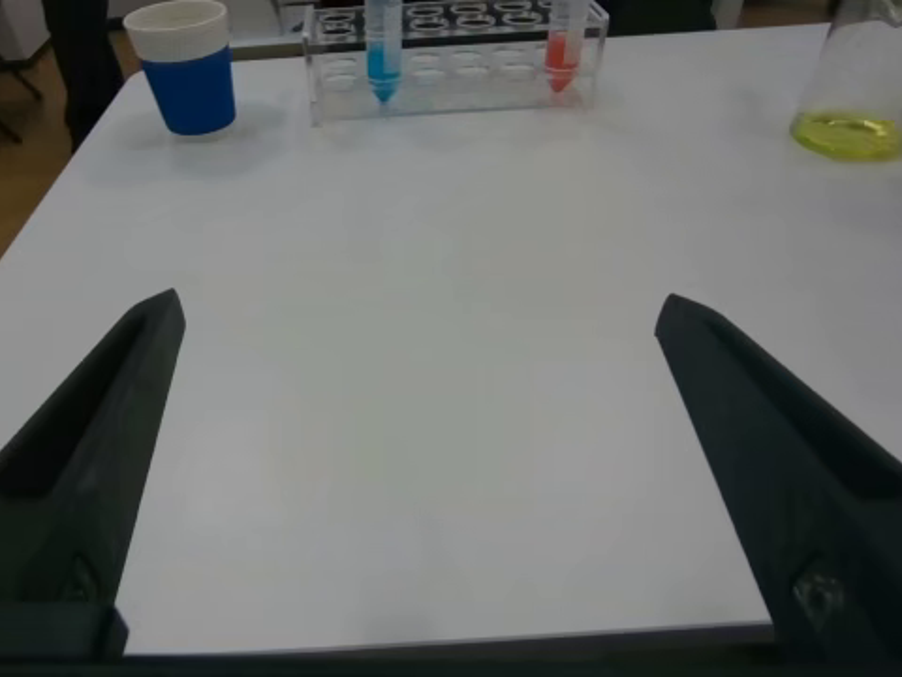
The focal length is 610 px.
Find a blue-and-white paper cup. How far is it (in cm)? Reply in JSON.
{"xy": [185, 47], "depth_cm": 44.5}
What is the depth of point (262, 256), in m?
0.380
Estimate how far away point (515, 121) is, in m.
0.498
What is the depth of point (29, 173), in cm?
203.2
